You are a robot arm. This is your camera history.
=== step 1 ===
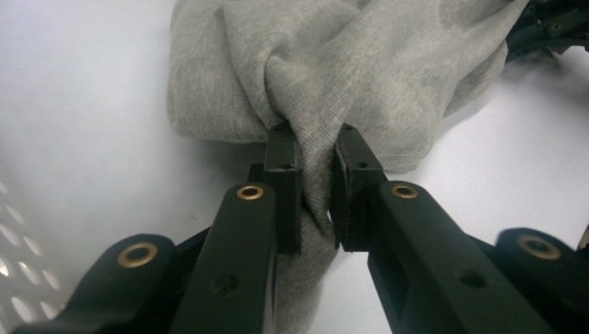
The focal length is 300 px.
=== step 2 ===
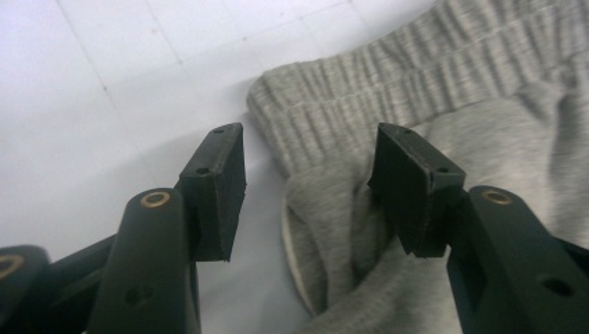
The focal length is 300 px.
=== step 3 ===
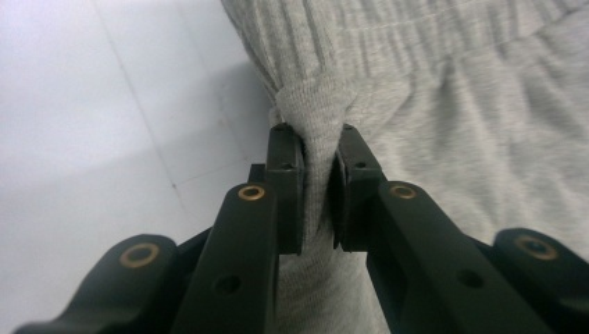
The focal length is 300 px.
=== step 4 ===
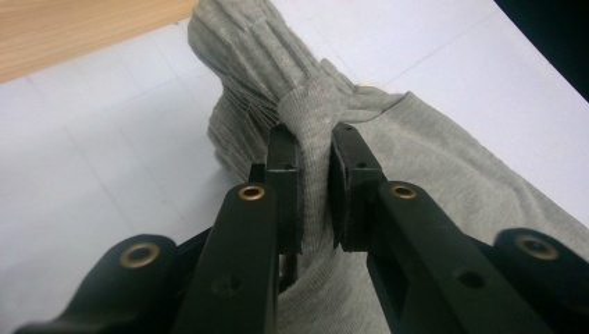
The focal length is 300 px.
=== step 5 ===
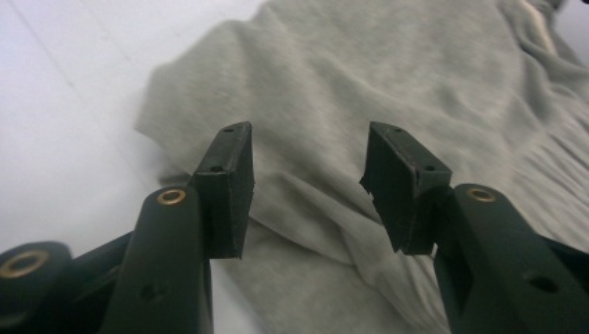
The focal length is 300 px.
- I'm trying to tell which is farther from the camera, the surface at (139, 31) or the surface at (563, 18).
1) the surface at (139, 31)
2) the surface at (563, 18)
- 2
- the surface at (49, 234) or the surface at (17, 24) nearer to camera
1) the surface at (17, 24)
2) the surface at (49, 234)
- 2
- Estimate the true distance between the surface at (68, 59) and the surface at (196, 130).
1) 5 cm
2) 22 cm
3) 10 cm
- 3
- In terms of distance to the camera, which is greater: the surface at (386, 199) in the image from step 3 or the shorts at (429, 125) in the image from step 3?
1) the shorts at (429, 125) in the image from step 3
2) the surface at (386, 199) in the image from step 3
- 1
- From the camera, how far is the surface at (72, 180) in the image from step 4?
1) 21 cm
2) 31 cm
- 1
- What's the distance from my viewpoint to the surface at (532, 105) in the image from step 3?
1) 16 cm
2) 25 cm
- 1
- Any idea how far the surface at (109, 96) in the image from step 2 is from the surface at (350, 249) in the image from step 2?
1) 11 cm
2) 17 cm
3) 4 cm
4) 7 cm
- 1
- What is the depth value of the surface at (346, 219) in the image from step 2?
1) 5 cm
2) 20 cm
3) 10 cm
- 3
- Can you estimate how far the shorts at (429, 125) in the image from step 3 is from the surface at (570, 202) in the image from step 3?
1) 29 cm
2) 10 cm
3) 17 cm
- 2
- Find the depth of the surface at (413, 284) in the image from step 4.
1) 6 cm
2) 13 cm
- 1
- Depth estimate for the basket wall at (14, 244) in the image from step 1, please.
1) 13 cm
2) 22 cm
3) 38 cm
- 1
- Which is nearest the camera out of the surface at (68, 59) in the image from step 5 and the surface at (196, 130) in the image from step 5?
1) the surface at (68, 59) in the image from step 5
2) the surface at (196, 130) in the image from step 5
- 2
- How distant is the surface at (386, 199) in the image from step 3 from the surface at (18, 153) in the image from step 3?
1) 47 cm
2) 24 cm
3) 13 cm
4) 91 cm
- 3
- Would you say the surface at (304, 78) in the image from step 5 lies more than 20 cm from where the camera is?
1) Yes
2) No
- 2
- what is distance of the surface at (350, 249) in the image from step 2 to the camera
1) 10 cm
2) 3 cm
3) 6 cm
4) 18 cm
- 1
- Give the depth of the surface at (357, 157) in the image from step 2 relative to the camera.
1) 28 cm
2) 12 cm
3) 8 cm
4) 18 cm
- 2
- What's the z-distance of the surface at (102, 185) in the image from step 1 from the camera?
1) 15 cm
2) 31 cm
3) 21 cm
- 1
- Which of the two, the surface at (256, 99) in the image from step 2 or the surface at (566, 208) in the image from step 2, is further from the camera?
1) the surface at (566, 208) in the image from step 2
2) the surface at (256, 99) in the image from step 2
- 1
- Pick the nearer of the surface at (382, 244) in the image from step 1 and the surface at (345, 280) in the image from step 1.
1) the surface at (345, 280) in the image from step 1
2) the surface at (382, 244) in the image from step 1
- 2
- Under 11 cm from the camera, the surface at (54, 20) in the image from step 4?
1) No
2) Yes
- 1
